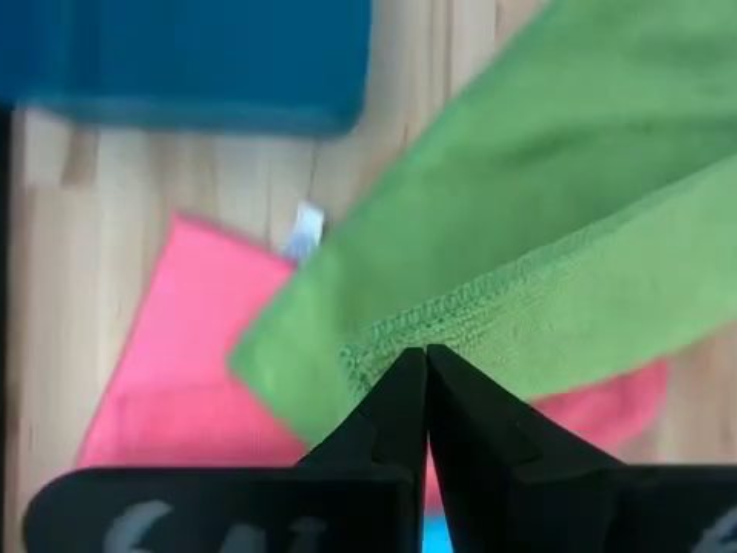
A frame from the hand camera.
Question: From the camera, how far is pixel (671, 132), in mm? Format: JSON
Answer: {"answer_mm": 264}

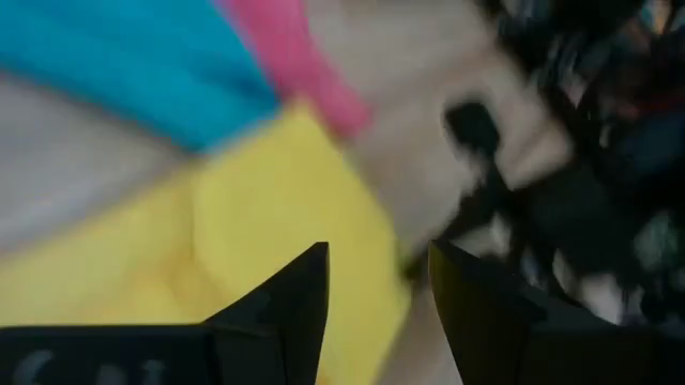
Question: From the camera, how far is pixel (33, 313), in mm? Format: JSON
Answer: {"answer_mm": 154}

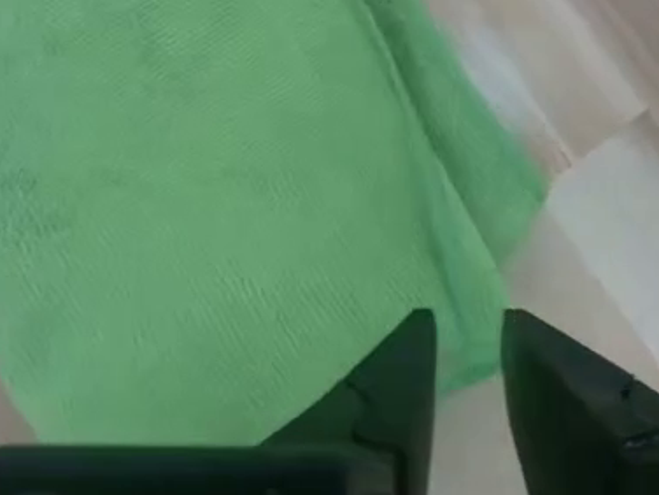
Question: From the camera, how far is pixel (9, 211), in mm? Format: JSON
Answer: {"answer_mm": 176}

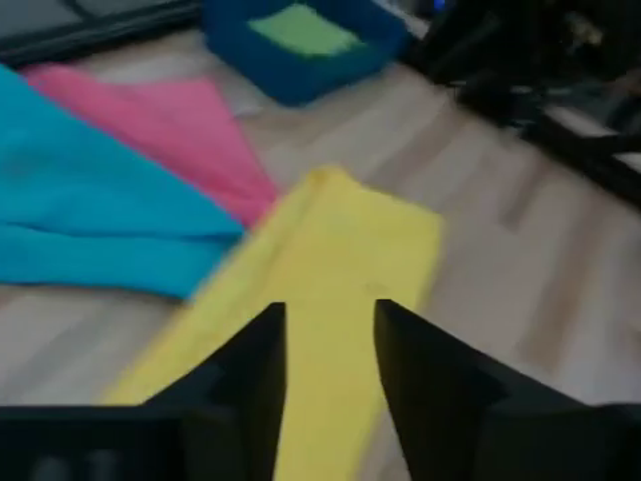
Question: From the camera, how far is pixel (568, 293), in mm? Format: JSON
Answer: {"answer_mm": 472}

